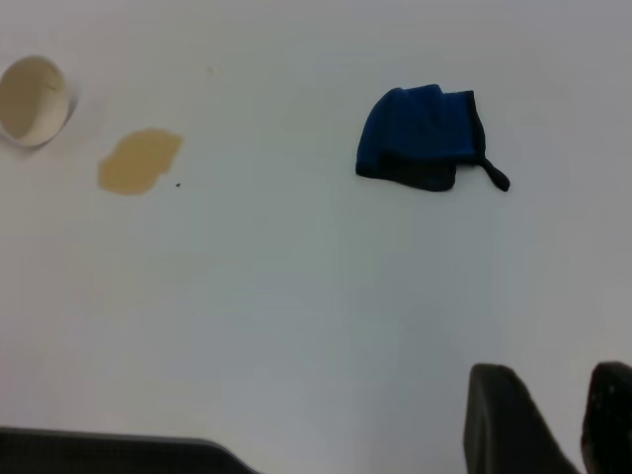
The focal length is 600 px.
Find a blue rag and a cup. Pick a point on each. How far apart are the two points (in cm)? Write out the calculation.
Blue rag: pixel (421, 138), depth ≈ 60.9 cm
Cup: pixel (35, 101), depth ≈ 64.6 cm
Difference in the image plane ≈ 40.8 cm
Depth difference = 64.6 − 60.9 = 3.7 cm
Total distance = √(difference in the image plane² + depth difference²) = √(40.8² + 3.7²) = 41.0 cm
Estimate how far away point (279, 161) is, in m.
0.62
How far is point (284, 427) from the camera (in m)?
0.47
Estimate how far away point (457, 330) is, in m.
0.51
